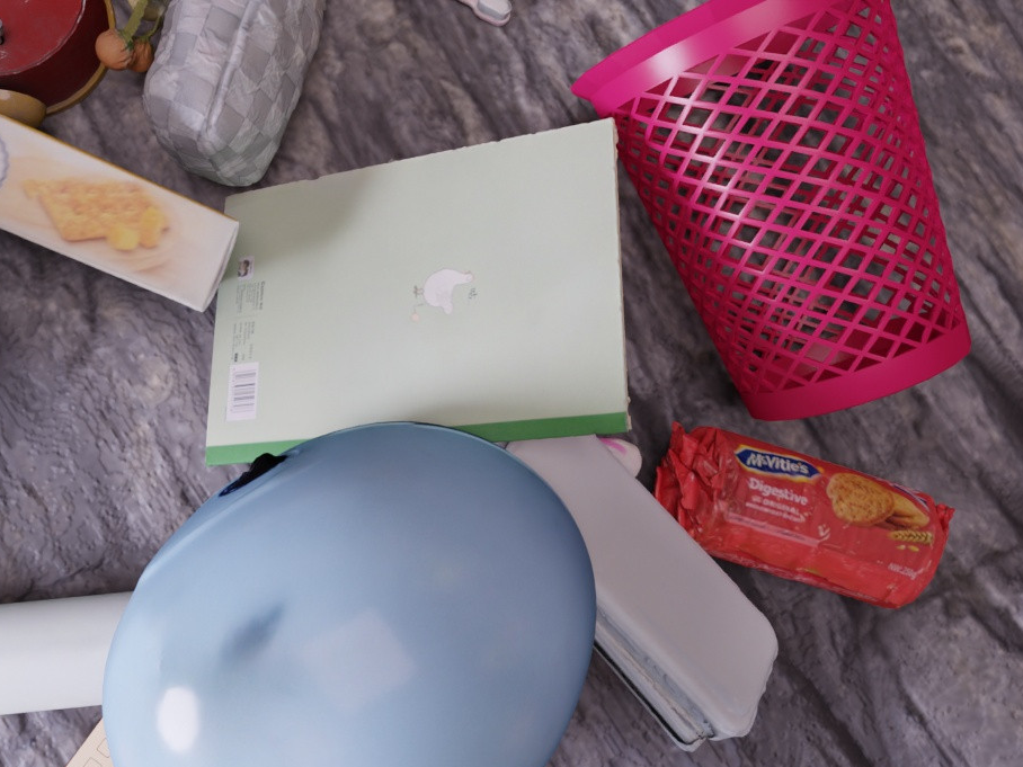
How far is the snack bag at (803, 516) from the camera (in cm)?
63.3
